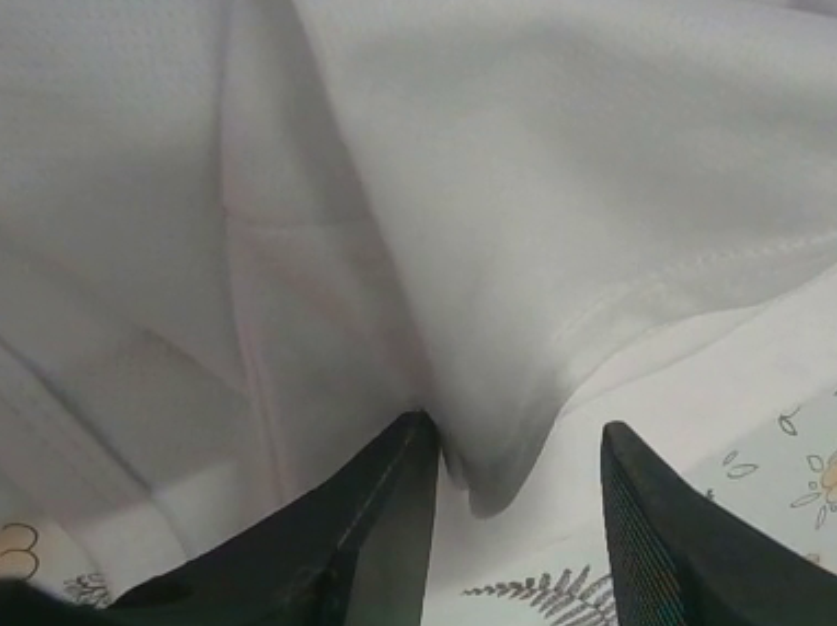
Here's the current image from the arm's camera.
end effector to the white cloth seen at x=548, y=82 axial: 2.7 cm
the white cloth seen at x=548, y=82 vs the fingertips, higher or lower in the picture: higher
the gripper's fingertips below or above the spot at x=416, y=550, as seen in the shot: above
